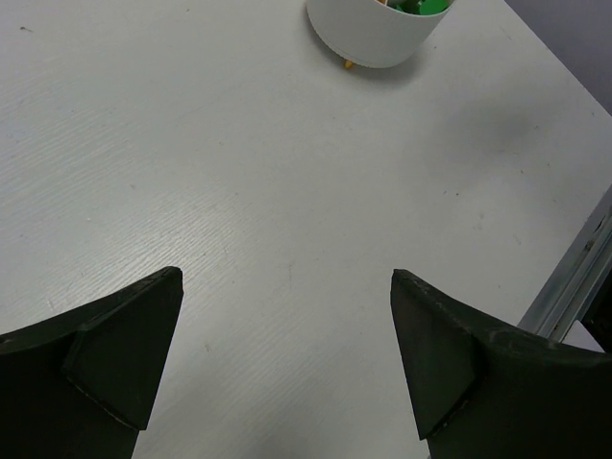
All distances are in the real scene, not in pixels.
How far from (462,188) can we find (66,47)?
1.415 feet

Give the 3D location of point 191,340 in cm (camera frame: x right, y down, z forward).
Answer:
(-9.2, 9.0, 30.1)

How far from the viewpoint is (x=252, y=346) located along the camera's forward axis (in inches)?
12.37

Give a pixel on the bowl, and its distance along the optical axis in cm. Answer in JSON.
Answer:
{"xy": [373, 42], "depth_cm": 40.0}

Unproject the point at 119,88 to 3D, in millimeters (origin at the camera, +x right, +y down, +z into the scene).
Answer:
(-174, -131, 347)

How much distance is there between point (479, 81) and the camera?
506mm

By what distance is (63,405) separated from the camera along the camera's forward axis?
7.5 centimetres

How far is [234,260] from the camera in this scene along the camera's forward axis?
1.088 ft

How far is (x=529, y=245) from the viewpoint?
0.446 metres

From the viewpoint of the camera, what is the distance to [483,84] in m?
0.506

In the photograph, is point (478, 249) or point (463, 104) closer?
point (478, 249)

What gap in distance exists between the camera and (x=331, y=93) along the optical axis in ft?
1.385

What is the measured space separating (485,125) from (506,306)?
0.229m

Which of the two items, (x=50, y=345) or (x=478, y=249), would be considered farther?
(x=478, y=249)

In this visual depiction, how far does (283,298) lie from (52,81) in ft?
0.927

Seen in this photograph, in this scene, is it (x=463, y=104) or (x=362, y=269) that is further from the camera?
(x=463, y=104)

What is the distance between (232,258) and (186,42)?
0.759ft

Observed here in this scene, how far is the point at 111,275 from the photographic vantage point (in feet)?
0.974
